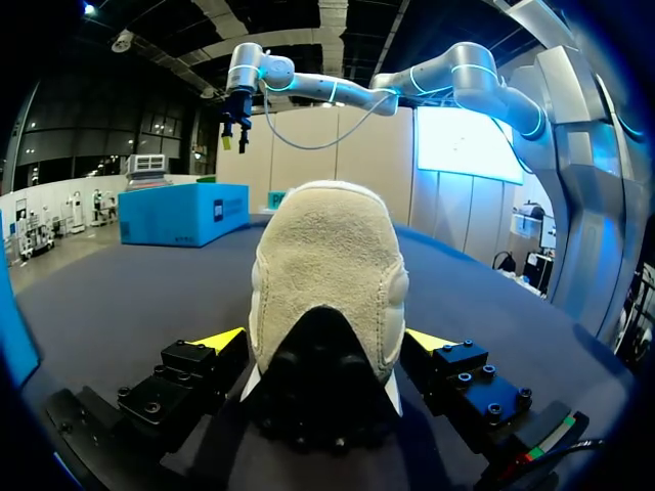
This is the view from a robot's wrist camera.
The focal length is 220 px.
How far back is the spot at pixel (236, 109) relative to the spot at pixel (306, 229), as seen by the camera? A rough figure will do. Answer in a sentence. The range offset of the spot at pixel (236, 109) beyond the spot at pixel (306, 229) is 0.4 m.
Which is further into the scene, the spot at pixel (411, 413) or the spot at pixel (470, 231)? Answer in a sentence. Comparing the spot at pixel (411, 413) with the spot at pixel (470, 231), the object at greater depth is the spot at pixel (470, 231).
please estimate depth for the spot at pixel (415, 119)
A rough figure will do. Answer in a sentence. The photo places the spot at pixel (415, 119) at a depth of 1.8 m.
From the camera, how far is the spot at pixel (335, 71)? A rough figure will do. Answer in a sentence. In camera coordinates, the spot at pixel (335, 71) has a depth of 3.9 m.
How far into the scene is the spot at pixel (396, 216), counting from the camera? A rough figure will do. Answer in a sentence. The range from the camera to the spot at pixel (396, 216) is 2.2 m.
